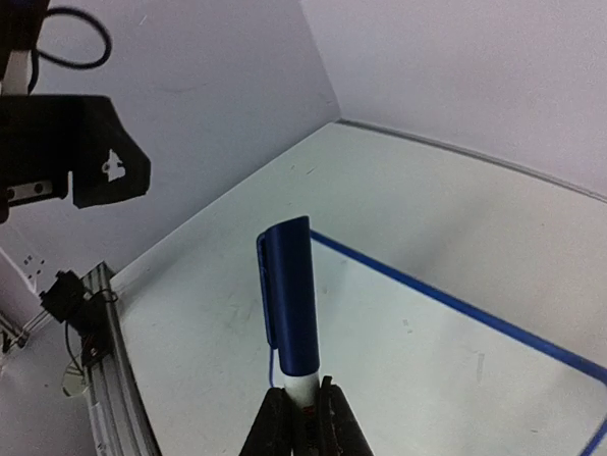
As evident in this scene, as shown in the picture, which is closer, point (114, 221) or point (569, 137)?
point (569, 137)

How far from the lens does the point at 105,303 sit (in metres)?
0.650

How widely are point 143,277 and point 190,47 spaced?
52.2 cm

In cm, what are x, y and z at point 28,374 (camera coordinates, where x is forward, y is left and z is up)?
(57.2, 61.8, -33.2)

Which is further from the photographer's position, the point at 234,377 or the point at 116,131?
the point at 234,377

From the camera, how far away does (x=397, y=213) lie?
0.567m

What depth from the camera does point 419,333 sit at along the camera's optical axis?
8.34 inches

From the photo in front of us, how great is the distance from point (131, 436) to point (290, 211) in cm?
48.6

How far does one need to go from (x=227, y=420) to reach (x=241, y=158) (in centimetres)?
64.0

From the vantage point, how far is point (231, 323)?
20.38 inches

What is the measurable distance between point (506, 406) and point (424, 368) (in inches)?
2.45

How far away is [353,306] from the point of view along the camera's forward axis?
259mm

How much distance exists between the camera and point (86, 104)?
16.3 cm

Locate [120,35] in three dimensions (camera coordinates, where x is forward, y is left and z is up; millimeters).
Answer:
(593, 384, 404)

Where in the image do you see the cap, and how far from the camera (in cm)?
(287, 286), 8.8 cm

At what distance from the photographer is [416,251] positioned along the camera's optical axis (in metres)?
0.492

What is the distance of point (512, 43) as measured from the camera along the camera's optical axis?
425mm

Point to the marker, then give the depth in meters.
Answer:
[298, 377], 0.088 meters

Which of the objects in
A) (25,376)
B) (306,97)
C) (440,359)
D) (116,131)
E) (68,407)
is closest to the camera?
(116,131)
